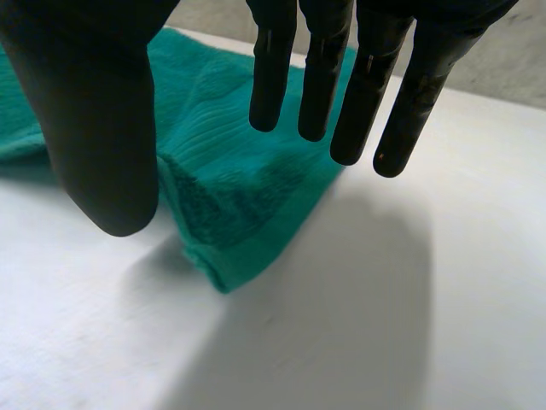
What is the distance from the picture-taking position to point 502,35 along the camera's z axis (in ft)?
1.582

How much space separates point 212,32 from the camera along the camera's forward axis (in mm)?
656

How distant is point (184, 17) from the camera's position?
66.5 centimetres

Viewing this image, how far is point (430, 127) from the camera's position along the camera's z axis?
38.7 cm

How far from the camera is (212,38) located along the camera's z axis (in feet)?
2.084

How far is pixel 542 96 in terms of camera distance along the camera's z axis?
49.6cm

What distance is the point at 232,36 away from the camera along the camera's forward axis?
25.29 inches

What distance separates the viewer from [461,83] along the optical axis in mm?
530

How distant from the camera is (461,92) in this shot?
1.663 ft
